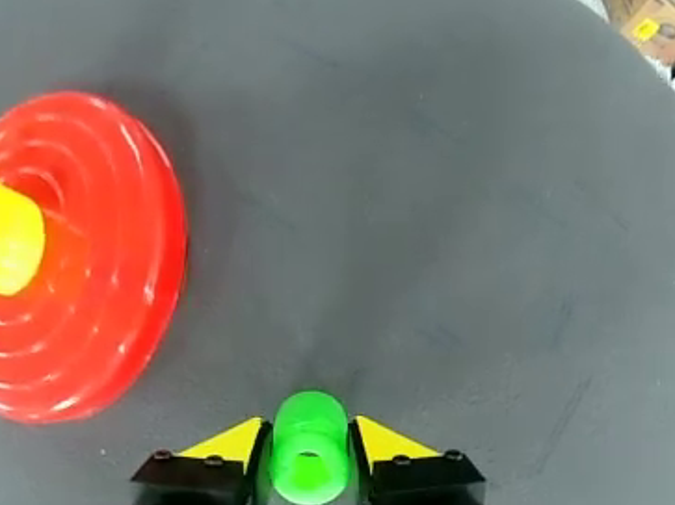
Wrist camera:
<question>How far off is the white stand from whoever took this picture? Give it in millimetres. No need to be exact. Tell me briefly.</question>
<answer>I don't see a white stand.</answer>
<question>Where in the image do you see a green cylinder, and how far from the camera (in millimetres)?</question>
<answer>(307, 446), 86 mm</answer>
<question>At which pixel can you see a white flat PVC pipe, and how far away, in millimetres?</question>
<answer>This image doesn't seem to have a white flat PVC pipe in it.</answer>
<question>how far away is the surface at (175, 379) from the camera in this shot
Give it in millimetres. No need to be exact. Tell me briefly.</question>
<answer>The depth of the surface at (175, 379) is 156 mm.</answer>
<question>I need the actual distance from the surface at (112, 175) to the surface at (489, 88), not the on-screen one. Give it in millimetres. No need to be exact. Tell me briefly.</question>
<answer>Measured point to point, the surface at (112, 175) and the surface at (489, 88) are 196 mm apart.</answer>
